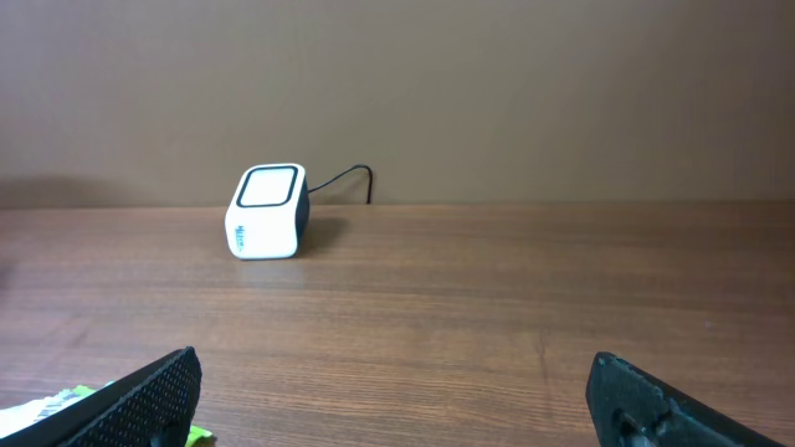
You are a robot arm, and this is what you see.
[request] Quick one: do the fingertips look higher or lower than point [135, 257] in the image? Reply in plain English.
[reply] In the image, the fingertips appear lower than point [135, 257].
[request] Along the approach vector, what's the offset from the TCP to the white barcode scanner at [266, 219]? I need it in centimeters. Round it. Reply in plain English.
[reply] The along-axis distance from the fingertips to the white barcode scanner at [266, 219] works out to 37 centimeters.
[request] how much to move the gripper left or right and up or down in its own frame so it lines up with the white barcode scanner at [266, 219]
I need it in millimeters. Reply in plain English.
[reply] In the gripper's frame, pointing the fingers straight at the white barcode scanner at [266, 219] calls for a shift of 156 millimeters left and 127 millimeters down.
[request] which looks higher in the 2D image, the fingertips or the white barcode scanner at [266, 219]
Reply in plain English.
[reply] The white barcode scanner at [266, 219] is higher in the 2D image.
